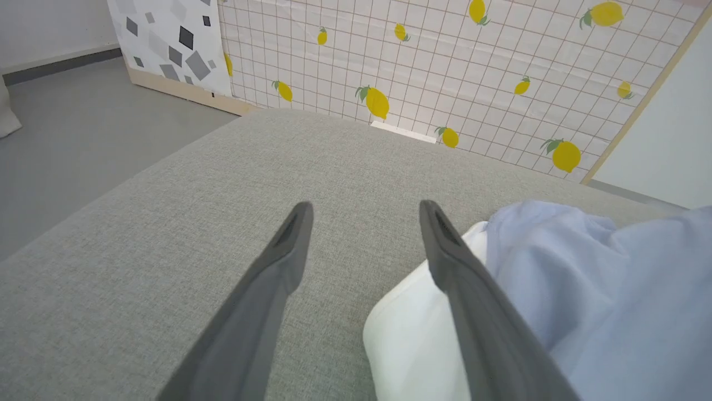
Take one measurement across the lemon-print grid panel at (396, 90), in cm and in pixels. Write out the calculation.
Physical size ≈ 129.6 cm
Endpoints: (232, 90), (648, 90)
Size in the image = 648 − 232 = 416 px
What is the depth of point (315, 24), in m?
0.81
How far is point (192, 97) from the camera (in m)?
1.15
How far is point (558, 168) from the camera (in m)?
0.82
